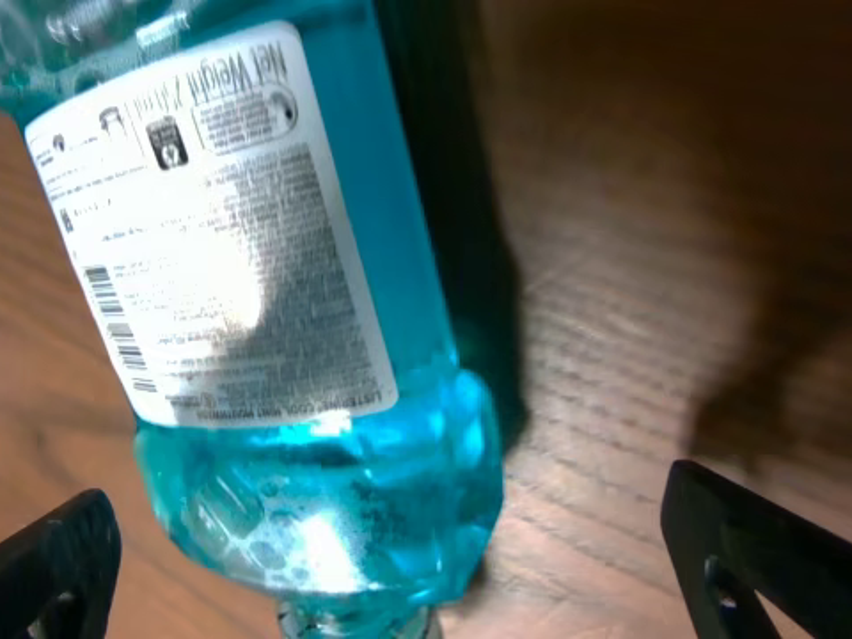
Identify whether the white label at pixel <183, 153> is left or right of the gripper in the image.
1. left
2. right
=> 1
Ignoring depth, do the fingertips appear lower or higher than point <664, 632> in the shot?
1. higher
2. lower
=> 1
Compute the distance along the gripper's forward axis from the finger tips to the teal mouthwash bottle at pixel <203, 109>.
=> 0.3 inches.
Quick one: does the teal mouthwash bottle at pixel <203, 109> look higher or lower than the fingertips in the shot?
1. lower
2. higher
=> 2
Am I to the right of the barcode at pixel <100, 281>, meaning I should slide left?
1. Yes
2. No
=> 1
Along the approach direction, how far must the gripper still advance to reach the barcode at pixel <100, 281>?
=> 0.6 inches.
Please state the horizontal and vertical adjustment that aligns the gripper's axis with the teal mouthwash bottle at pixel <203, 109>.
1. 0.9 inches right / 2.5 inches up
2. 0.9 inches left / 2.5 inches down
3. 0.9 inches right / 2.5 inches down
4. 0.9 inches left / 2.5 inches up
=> 4
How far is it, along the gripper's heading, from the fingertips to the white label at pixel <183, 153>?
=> 0.3 inches.
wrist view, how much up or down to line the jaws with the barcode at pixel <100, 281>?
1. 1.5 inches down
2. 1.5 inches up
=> 2
